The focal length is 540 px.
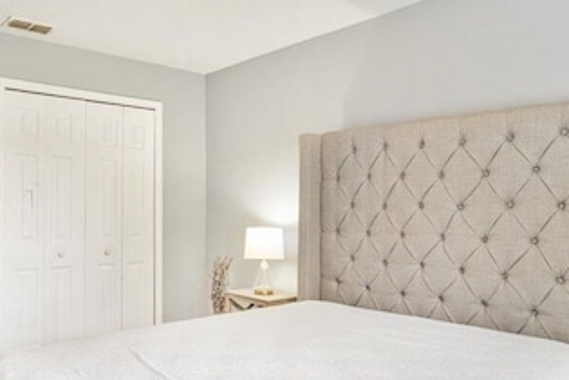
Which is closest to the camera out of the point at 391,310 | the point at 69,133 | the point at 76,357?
the point at 76,357

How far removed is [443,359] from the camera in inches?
77.1

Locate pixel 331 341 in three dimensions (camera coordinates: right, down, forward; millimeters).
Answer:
(175, 604, 2162)

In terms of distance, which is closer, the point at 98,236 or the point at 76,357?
the point at 76,357

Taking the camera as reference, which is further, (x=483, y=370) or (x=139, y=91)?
(x=139, y=91)

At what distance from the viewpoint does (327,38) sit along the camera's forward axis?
11.5 feet

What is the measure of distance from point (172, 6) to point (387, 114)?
136 centimetres

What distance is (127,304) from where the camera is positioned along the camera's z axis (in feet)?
13.1

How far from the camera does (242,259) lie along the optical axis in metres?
4.12

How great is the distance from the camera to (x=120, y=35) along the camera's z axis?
134 inches

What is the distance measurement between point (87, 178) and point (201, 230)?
1087 millimetres

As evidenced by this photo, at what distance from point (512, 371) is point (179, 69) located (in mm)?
3351

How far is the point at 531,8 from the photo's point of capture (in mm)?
2653

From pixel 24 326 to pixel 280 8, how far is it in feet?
8.57

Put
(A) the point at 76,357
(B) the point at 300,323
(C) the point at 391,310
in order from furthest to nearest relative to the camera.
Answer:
(C) the point at 391,310 > (B) the point at 300,323 > (A) the point at 76,357

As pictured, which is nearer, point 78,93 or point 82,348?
point 82,348

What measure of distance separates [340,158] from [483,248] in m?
0.96

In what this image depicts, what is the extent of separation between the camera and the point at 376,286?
2.97 meters

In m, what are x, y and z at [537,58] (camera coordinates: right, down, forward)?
(1.12, -0.59, 2.63)

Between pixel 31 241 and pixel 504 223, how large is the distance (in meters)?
2.84

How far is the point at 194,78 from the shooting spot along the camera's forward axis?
4441 mm

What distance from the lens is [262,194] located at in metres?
3.95

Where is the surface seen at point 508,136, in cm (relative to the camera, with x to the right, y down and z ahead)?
(97, -23, 255)
